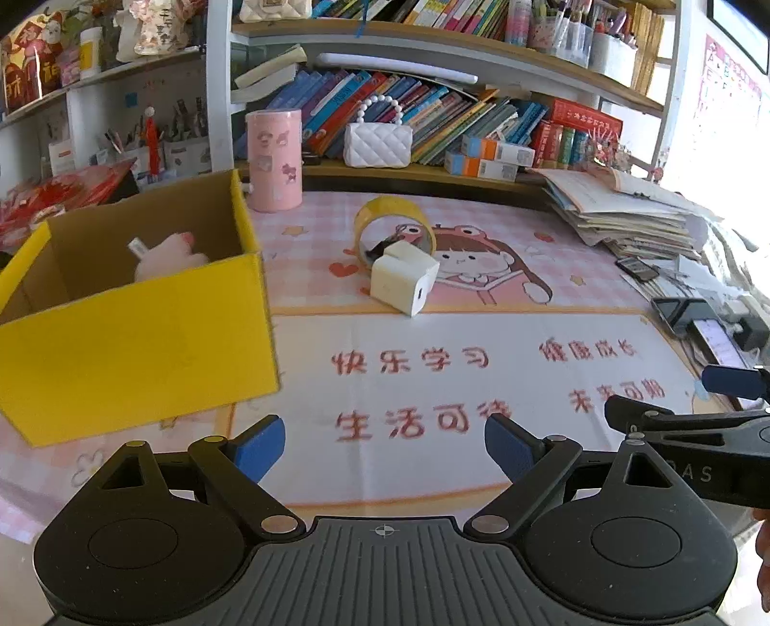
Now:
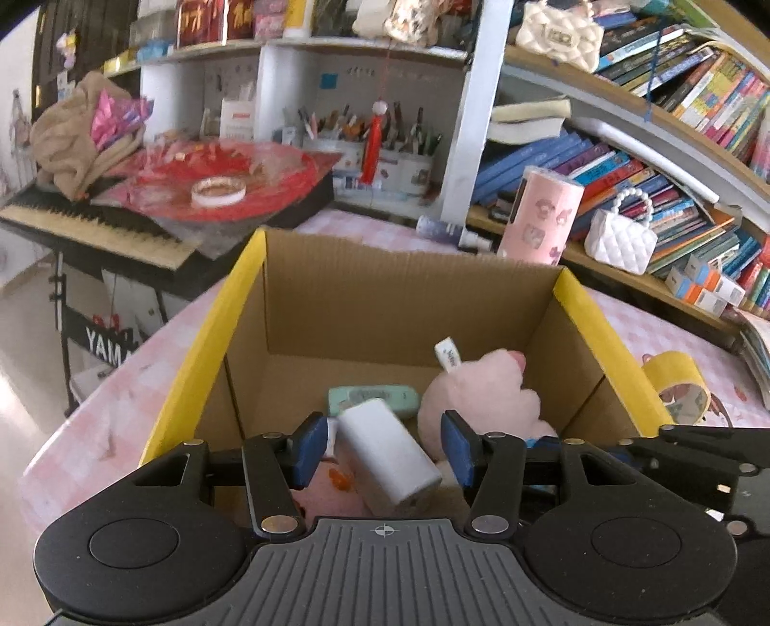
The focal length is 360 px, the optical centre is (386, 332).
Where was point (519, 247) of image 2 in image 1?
[258, 176]
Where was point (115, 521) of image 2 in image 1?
on the gripper
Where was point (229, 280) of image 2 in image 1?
[22, 248]
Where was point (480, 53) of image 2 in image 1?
[210, 41]
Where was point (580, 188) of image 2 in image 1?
[297, 111]
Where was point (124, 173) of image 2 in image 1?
out of view
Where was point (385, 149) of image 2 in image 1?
[175, 141]
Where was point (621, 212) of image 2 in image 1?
[371, 120]
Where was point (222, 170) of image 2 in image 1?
[51, 201]
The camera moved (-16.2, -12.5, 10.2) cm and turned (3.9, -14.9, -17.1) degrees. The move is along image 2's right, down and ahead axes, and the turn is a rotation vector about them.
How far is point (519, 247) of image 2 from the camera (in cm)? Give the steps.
Same point in image 1: (258, 176)
Lens distortion: too large to triangulate
Depth by eye ~ 43.1 cm
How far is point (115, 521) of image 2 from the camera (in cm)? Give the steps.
Same point in image 1: it moves with the camera, so can't triangulate
Depth by eye ~ 4.9 cm
